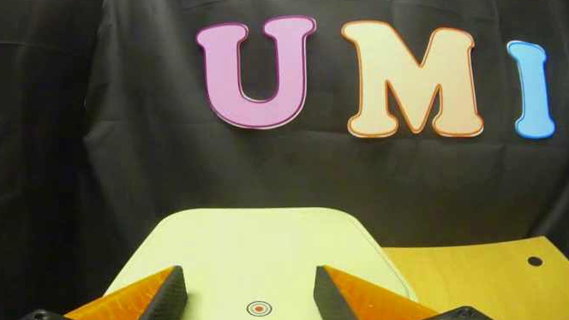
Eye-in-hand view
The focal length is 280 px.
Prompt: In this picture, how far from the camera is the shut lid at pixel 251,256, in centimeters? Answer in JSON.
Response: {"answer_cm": 20.6}

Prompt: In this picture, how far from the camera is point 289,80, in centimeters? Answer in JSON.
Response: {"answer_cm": 59.2}

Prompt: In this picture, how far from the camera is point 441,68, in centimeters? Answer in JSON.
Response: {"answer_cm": 53.0}

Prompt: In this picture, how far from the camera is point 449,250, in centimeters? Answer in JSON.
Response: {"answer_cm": 58.9}

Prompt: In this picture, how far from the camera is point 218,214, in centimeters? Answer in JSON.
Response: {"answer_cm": 27.7}

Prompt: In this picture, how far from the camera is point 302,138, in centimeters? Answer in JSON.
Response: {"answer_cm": 62.2}

